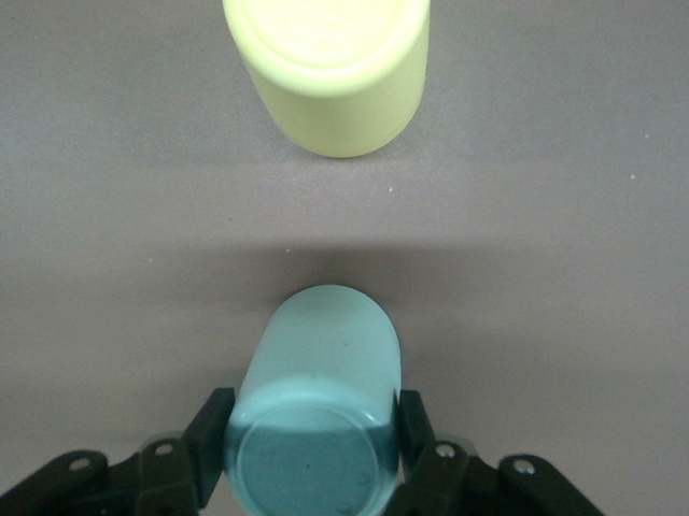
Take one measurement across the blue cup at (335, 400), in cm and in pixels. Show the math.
Real size ≈ 5.2 cm
Edges: (237, 400), (395, 400)
Apparent size = 395 - 237 = 158 px
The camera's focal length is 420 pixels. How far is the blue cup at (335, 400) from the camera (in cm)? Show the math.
Distance from the camera = focal length · real size / apparent size = 420 · 5.2 / 158 = 13.8 cm
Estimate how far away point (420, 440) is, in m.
0.121
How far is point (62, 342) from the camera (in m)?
0.215
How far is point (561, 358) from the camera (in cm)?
20.6
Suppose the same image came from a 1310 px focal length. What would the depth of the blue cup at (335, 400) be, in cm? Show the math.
Distance from the camera = focal length · real size / apparent size = 1310 · 5.2 / 158 = 43.1 cm
